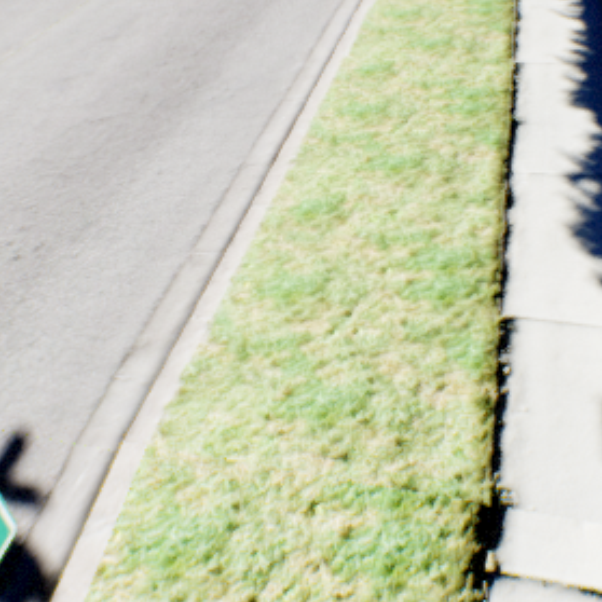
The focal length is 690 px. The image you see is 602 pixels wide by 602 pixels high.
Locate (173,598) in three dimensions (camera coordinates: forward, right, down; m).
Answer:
(3.57, -0.59, 1.38)

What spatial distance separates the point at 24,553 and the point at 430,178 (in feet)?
13.1

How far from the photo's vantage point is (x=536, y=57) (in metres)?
7.38

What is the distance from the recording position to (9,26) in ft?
32.2

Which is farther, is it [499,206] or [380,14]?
[380,14]

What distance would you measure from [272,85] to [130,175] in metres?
2.16

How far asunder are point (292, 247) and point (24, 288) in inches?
82.9

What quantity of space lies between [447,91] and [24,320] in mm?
4599

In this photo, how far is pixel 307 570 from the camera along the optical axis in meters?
3.58

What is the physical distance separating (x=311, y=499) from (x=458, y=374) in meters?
1.19

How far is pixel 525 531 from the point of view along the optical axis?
3.59 meters

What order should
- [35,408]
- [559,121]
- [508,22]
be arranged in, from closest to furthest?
[35,408]
[559,121]
[508,22]

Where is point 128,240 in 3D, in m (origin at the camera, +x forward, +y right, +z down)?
(5.83, -1.43, -0.55)

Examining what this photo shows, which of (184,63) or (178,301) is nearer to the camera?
(178,301)

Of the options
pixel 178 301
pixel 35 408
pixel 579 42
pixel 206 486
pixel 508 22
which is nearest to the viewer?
pixel 206 486

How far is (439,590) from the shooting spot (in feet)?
11.3

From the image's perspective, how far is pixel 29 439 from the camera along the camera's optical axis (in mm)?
4480

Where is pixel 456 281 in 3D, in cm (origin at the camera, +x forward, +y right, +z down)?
(491, 112, -17)

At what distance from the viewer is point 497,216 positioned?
5387 millimetres

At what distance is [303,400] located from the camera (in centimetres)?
431

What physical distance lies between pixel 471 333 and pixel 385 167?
6.86 feet

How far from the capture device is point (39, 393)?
15.5 ft

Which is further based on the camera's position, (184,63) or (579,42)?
(184,63)
